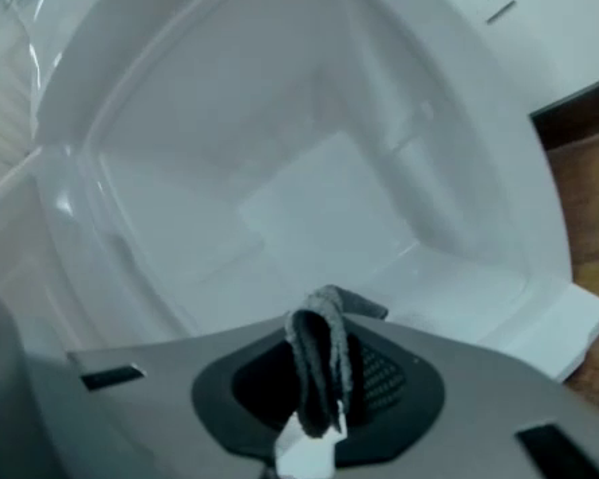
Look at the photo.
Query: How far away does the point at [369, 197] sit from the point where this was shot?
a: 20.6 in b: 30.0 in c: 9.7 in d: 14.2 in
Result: c
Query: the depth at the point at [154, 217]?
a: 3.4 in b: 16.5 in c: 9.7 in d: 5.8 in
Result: c
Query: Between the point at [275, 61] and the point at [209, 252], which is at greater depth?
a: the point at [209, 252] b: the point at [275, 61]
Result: a
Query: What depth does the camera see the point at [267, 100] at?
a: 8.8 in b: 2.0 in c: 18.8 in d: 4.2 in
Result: a
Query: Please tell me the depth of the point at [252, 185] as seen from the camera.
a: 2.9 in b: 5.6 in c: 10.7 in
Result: c
